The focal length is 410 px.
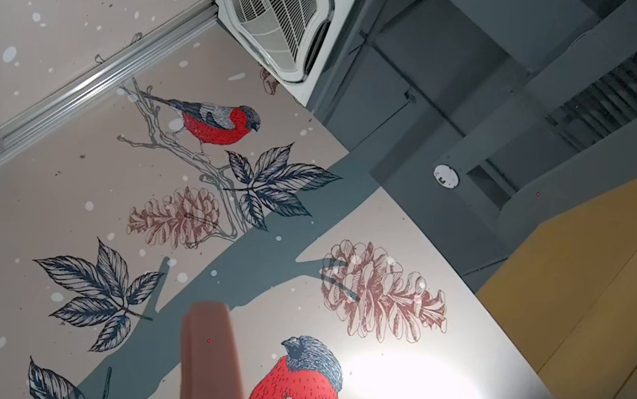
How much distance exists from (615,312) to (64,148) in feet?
4.041

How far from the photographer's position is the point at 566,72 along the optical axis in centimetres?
194.7

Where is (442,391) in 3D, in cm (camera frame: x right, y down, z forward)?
(20.4, 31.3, 76.4)

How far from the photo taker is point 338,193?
82.0 centimetres

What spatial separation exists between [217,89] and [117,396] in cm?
57.7

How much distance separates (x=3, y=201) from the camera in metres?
0.635

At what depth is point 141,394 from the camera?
59.2 centimetres

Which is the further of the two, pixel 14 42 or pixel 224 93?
pixel 224 93

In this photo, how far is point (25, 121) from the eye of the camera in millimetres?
676

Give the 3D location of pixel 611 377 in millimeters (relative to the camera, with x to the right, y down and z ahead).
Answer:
(577, 349, 997)

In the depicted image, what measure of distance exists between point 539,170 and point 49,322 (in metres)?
2.356

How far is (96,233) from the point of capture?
2.173ft

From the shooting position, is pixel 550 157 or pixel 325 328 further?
pixel 550 157

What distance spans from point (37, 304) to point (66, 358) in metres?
0.101

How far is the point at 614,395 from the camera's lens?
97.5cm

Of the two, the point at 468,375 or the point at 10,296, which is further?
the point at 468,375

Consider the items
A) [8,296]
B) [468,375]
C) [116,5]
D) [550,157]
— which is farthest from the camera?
[550,157]

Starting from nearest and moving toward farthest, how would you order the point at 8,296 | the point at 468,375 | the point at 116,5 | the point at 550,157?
the point at 8,296, the point at 116,5, the point at 468,375, the point at 550,157

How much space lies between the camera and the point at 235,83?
0.861 metres

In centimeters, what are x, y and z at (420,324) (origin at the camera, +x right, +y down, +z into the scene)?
(17.1, 21.0, 78.6)

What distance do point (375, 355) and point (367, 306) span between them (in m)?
0.079

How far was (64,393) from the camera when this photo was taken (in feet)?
1.824

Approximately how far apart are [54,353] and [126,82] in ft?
1.677
